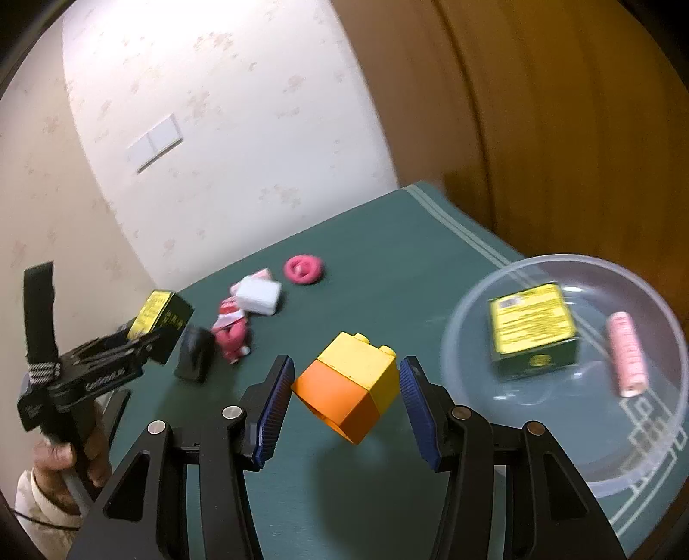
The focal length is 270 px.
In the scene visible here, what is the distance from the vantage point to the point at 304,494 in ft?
0.54

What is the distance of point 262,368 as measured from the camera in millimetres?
291

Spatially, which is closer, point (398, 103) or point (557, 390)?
point (557, 390)

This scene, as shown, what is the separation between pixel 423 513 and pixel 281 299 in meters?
0.33

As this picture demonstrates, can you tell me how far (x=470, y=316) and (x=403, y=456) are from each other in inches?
5.02

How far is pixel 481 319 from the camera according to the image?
0.21m

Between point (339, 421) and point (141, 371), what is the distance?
154 millimetres

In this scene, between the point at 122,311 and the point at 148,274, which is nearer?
the point at 122,311

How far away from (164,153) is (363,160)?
0.56 metres

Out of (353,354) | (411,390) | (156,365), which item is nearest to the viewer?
(411,390)

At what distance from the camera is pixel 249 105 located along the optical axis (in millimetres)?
528

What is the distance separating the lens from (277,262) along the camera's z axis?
459 mm

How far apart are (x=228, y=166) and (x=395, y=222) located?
481 mm

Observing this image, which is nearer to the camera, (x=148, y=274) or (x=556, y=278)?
(x=556, y=278)

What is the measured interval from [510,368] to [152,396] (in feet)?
1.49

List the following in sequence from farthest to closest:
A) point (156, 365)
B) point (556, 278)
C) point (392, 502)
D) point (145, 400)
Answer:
point (156, 365) > point (145, 400) > point (556, 278) > point (392, 502)

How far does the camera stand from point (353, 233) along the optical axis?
0.45 m

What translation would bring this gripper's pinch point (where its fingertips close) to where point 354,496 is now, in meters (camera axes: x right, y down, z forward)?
(0.006, 0.112, 0.024)

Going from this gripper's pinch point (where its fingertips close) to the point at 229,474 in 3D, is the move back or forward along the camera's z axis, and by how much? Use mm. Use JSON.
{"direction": "back", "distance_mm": 81}

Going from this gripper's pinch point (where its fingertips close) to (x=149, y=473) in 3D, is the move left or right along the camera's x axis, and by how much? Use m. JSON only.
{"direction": "left", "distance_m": 0.051}

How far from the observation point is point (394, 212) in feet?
1.46

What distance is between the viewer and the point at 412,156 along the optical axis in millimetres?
530

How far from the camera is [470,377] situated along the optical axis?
7.23 inches

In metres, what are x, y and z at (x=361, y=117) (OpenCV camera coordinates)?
(0.047, -0.468, 0.605)

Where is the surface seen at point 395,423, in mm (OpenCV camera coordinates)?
(41, 104, 192)

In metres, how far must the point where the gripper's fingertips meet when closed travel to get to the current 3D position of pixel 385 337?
0.14

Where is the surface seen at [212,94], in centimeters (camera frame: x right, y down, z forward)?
(-33.9, -50.7, 48.4)
